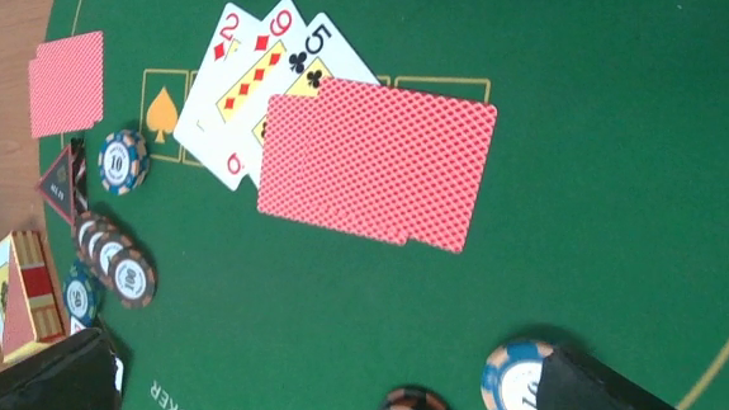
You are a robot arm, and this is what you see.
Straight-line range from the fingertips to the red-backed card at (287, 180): 0.169 m.
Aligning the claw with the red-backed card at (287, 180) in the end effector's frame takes 0.024 m to the left and 0.036 m down.
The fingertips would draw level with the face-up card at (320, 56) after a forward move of 0.179 m.
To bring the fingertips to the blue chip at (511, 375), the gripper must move 0.069 m to the right, 0.075 m down and 0.070 m forward.
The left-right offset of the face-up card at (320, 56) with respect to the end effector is 0.007 m to the left.
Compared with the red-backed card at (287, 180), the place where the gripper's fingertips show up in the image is lower.
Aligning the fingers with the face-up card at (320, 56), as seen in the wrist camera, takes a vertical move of 0.024 m up.
